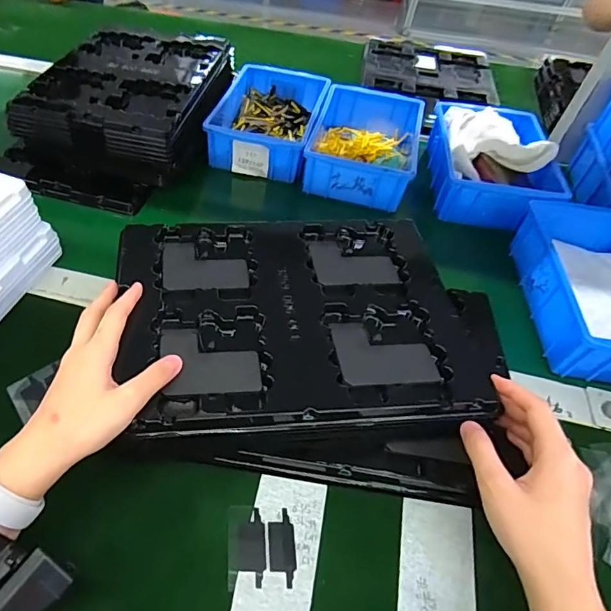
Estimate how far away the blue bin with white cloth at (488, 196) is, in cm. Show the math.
Opposite edges: (428, 167), (560, 167)
True size ≈ 17.4 cm
Size in pixels = 560 - 428 = 132 px
Focal length ≈ 460 px
Distance = focal length × true size / size in pixels = 460 × 17.4 / 132 = 60.6 cm
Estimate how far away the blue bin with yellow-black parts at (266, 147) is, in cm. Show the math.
Opposite edges: (280, 68), (241, 174)
True size ≈ 16.5 cm
Size in pixels = √((280 - 241)² + (174 - 68)²) = 113 px
Distance = focal length × true size / size in pixels = 460 × 16.5 / 113 = 67.2 cm
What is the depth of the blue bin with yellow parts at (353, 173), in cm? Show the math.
Opposite edges: (375, 90), (352, 204)
True size ≈ 16.0 cm
Size in pixels = √((375 - 352)² + (204 - 90)²) = 116 px
Distance = focal length × true size / size in pixels = 460 × 16.0 / 116 = 63.4 cm
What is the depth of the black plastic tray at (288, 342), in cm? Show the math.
Opposite edges: (113, 363), (503, 354)
True size ≈ 34.0 cm
Size in pixels = √((503 - 113)² + (363 - 354)²) = 390 px
Distance = focal length × true size / size in pixels = 460 × 34.0 / 390 = 40.1 cm
